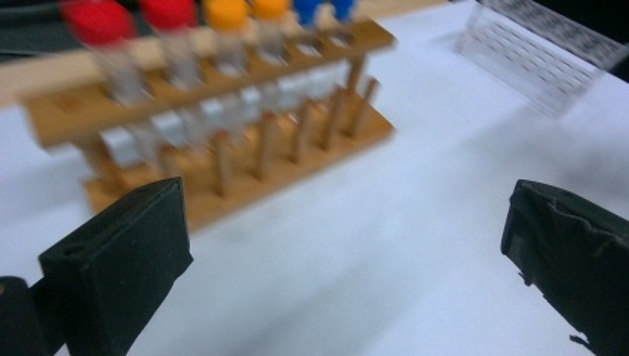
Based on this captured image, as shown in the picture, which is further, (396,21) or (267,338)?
(396,21)

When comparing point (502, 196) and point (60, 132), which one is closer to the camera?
point (60, 132)

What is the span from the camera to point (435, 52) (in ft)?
1.41

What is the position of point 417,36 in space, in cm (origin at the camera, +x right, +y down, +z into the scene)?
(14.7, -20.0, 45.2)

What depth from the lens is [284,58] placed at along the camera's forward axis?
0.21 m

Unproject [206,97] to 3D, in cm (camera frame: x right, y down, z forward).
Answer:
(-6.0, -4.6, 18.2)

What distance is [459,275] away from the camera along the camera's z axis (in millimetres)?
227

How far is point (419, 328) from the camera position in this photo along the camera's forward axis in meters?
0.20

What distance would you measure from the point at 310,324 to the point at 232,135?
14.0 cm

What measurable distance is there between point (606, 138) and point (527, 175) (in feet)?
0.49

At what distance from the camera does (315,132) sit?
27.3cm

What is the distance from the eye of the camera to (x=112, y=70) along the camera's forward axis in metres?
0.15

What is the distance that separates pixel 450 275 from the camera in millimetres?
226

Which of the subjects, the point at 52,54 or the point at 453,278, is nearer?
the point at 453,278

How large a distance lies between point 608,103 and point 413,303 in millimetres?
421

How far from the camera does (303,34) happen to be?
22.1 centimetres
